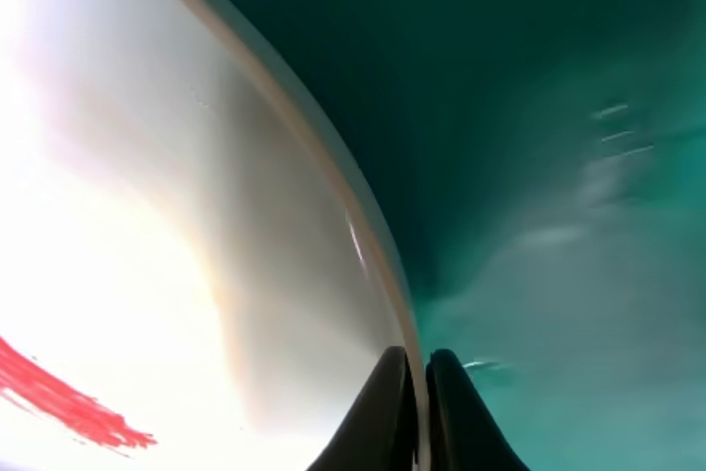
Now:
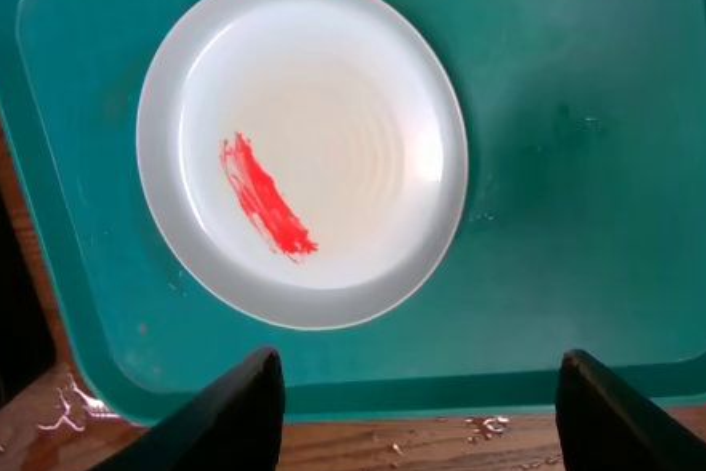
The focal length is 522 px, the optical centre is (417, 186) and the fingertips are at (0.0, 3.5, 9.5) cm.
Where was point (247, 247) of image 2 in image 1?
[20, 435]
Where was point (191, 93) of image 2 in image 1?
out of view
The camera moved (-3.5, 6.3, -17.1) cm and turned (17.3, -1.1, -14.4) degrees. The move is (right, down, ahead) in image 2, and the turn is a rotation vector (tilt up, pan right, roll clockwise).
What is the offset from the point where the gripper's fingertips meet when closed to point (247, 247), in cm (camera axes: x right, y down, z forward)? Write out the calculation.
Match in image 1: (20, 435)
Lens distortion: small
With the camera's turn undone = (20, 435) rotated by (-17.3, 1.1, 14.4) degrees = (-114, 522)
Disparity in x = -114 − 247 = -361 px
Pixels from centre = -114 − 417 = -531 px
Depth = (focal length × move right − pixels from centre × move ahead) ÷ disparity = (522 × (-3.5) − (-531) × (-17.1)) ÷ (-361) = (-1827 − 9080.1) ÷ (-361) = -10907.1 ÷ (-361) = 30.2 cm
Right of the camera = (x − centre x) × depth ÷ focal length = (247 − 417) × 30.2 ÷ 522 = -9.8 cm
Down from the camera = (y − centre y) × depth ÷ focal length = (247 − 186) × 30.2 ÷ 522 = 3.5 cm
Offset = (right, down, depth) − fingertips = (-9.8, 3.5, 30.2) − (0.0, 3.5, 9.5) = (-9.8, 0.0, 20.7) cm
Between the fingers? no
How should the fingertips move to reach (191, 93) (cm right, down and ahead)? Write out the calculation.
Match in image 1: out of view, so can't triangulate
Estimated depth ≈ 29.0 cm
Right of the camera = (x − centre x) × depth ÷ focal length = (191 − 417) × 29.0 ÷ 522 = -12.6 cm
Down from the camera = (y − centre y) × depth ÷ focal length = (93 − 186) × 29.0 ÷ 522 = -5.2 cm
Offset = (right, down, depth) − fingertips = (-12.6, -5.2, 29.0) − (0.0, 3.5, 9.5) = (-12.6, -8.7, 19.5) cm
Between the fingers? no
